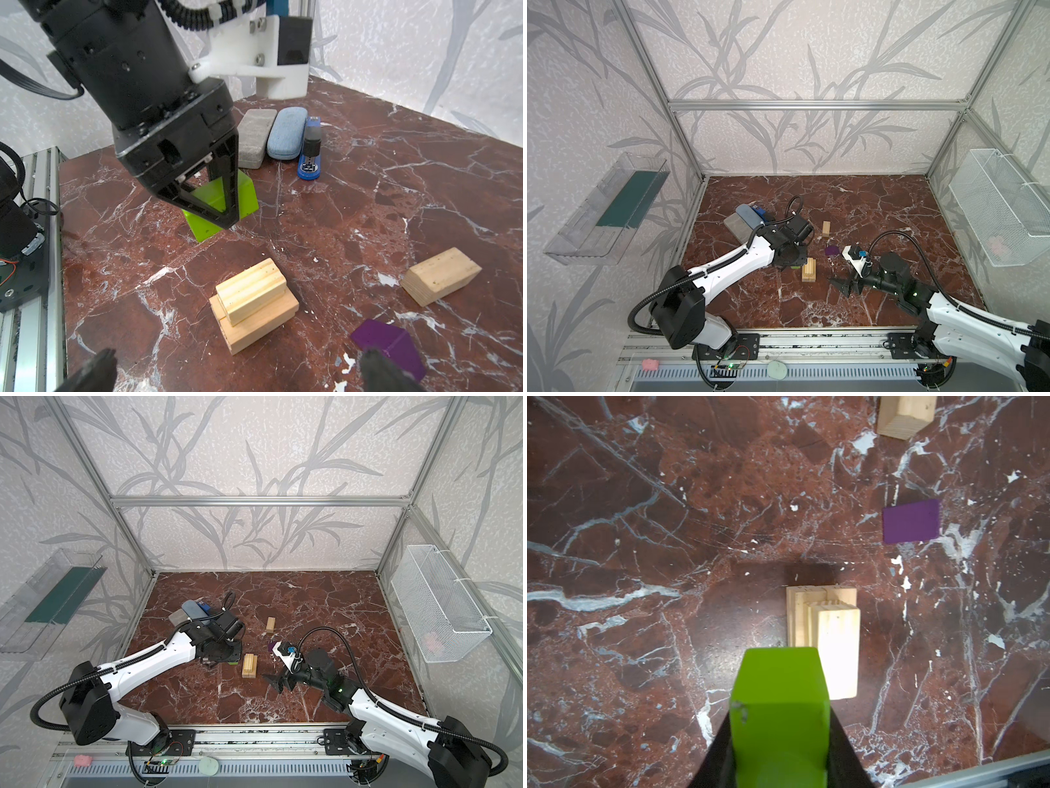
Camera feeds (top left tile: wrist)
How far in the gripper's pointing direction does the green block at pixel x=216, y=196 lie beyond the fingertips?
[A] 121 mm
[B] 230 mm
A

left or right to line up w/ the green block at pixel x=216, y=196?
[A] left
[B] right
A

